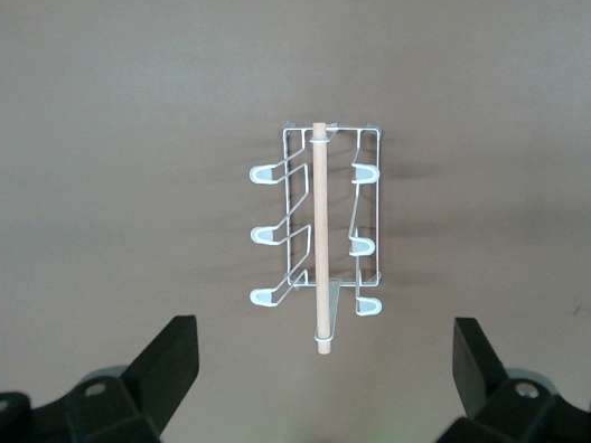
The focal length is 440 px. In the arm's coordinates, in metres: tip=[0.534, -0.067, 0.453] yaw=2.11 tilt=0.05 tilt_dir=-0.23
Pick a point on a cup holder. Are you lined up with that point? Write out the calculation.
Cup holder: pixel (362, 246)
Going straight down, the gripper lands at: (356, 184)
Error right in the image ≈ 0.009 m
Error up in the image ≈ -0.047 m
Image right, in the arm's axes = (cos(yaw), sin(yaw)) = (cos(2.11), sin(2.11)) = (-0.513, 0.858)
Image up, in the arm's axes = (-sin(yaw), cos(yaw)) = (-0.858, -0.513)
Move = error right × image right + error up × image up = 0.009 × (-0.513, 0.858) + (-0.047) × (-0.858, -0.513) = (0.036, 0.032) m
New position = tip + move = (0.534, -0.067) + (0.036, 0.032) = (0.570, -0.035) m
Length of the move = √(0.036² + 0.032²) = 0.048 m
Lined up (within 0.02 m)? 0.048 ≥ 0.02, so no
